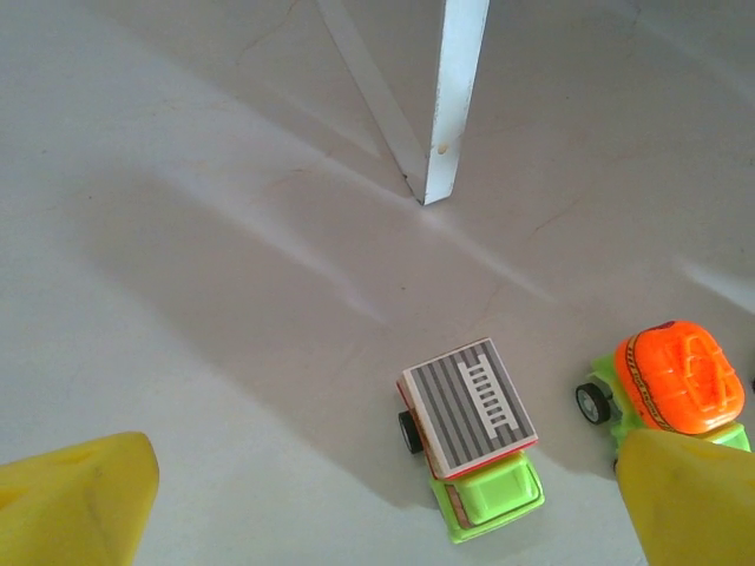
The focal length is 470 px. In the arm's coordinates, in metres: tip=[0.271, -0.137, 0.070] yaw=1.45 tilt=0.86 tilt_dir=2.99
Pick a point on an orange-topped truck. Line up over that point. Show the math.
Orange-topped truck: pixel (669, 377)
Going straight down, the gripper lands at: (380, 465)
Error right in the picture ~ 0.075 m
Error up in the picture ~ 0.019 m
Picture right, in the arm's axes = (cos(yaw), sin(yaw)) = (cos(1.45), sin(1.45)) = (0.121, 0.993)
Picture up, in the arm's axes = (-sin(yaw), cos(yaw)) = (-0.993, 0.121)
Move = error right * picture right + error up * picture up = 0.075 * (0.121, 0.993) + 0.019 * (-0.993, 0.121) = (-0.010, 0.077) m
New position = tip + move = (0.271, -0.137) + (-0.010, 0.077) = (0.261, -0.060) m
Length of the move = sqrt((-0.010)**2 + 0.077**2) = 0.078 m
Lined up before moving (within 0.02 m)? 0.078 >= 0.02, so no
